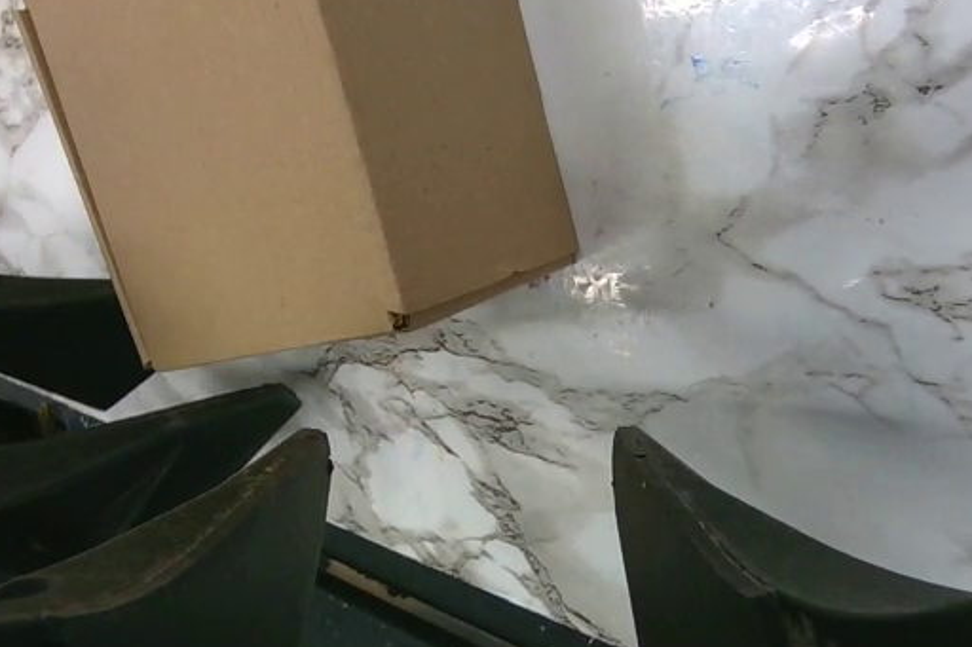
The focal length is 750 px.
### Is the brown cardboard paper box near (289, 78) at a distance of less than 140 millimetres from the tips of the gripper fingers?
yes

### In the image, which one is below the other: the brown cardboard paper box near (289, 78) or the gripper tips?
the gripper tips

